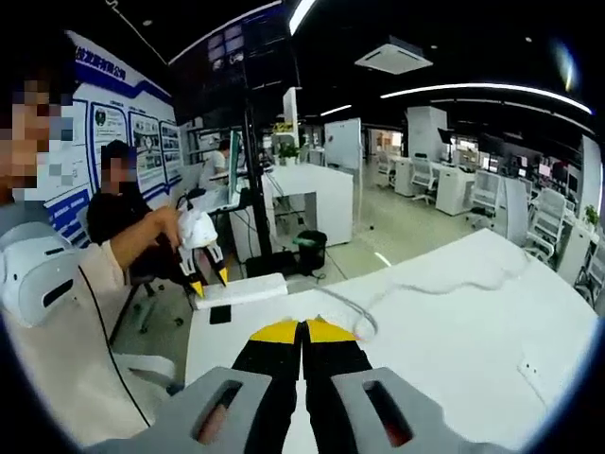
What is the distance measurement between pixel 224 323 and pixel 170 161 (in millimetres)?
3546

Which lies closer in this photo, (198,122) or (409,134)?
(198,122)

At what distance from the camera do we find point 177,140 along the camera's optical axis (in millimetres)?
3127

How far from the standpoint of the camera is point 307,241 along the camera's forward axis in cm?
161.4

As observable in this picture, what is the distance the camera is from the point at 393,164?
3899mm

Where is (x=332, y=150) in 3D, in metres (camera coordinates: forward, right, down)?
(2.570, 0.415, -1.084)

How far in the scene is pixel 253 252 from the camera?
6.336 feet

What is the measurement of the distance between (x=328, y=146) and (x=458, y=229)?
226.4 cm

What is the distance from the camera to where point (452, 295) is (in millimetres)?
358

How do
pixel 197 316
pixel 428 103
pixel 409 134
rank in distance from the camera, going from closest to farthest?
pixel 197 316, pixel 428 103, pixel 409 134

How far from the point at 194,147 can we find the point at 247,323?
5050 millimetres

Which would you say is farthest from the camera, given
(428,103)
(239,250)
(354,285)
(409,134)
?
(409,134)

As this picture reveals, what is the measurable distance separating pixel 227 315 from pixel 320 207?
159.6 centimetres

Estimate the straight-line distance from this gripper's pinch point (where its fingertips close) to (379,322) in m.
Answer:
0.281

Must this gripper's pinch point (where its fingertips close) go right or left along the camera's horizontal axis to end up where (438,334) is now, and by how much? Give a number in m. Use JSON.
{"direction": "right", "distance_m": 0.251}

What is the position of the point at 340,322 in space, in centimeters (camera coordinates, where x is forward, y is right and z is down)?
(35.2, 7.5, 17.9)

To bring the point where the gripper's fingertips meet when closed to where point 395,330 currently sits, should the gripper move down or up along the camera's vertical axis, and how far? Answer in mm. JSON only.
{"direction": "down", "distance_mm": 136}

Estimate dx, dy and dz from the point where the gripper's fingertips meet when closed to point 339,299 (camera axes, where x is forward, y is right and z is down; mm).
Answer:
(284, 71, 97)

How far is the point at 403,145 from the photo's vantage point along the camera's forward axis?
185.79 inches

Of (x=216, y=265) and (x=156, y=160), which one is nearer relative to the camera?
(x=216, y=265)

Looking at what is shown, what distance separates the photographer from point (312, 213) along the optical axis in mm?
1993

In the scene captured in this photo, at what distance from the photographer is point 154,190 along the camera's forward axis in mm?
2189

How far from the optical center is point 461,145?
3.337m

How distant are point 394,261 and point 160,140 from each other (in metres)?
3.615

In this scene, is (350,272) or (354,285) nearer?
(354,285)

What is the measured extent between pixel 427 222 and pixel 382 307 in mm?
2697

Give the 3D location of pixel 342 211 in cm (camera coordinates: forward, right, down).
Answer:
(196.9, 40.7, -18.3)
